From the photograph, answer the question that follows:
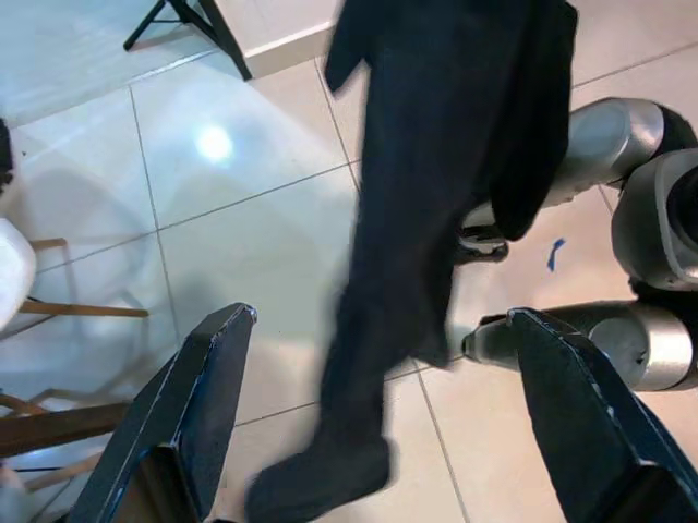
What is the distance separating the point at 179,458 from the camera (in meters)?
0.066

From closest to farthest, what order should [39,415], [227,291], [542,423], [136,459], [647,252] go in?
[136,459] → [542,423] → [647,252] → [39,415] → [227,291]

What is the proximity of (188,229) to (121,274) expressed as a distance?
0.192 m

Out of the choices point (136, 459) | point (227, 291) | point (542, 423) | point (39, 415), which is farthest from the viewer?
point (227, 291)

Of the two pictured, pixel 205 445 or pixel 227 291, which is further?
pixel 227 291

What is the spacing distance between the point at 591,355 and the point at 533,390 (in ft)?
0.073

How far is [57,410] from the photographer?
3.258 feet

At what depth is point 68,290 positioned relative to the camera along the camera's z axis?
105.4 cm

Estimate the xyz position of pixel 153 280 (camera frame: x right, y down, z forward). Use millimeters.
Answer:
(-470, 59, 1046)

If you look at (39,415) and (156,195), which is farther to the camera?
(156,195)

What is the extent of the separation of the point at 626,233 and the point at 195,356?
1.126ft

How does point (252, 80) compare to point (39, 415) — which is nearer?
point (39, 415)

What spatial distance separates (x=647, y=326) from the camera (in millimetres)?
342

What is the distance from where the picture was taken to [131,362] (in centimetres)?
100.3

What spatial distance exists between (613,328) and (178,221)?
0.979m

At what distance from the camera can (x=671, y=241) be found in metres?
0.286

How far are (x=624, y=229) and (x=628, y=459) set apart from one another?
1.034 feet

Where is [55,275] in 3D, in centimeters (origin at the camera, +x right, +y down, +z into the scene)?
(-72.3, 4.7, 106.6)

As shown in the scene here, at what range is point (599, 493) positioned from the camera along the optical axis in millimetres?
72

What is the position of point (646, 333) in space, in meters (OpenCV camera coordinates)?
(0.236, 0.062, 0.339)

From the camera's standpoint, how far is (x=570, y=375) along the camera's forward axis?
0.269 ft

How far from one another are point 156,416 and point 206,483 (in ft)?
0.060

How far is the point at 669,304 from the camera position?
35.2 cm
